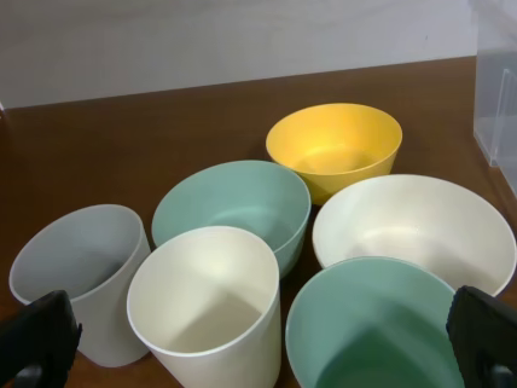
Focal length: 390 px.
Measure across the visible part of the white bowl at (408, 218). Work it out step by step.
Physical size: about 11.9 cm
Edge pixels: (319, 213), (516, 245)
Size in the image = sqrt((516 - 319)^2 + (245 - 213)^2) = 200 px
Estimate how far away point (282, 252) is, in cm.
24.7
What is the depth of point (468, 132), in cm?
40.5
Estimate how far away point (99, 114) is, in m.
0.598
